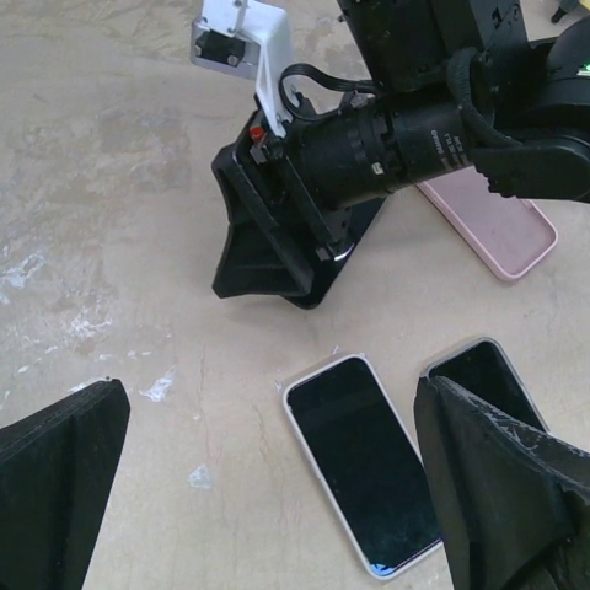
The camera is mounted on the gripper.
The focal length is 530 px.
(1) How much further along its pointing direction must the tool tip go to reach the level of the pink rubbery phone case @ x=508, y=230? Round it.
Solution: approx. 29cm
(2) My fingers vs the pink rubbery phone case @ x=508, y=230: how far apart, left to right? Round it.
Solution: right 20cm
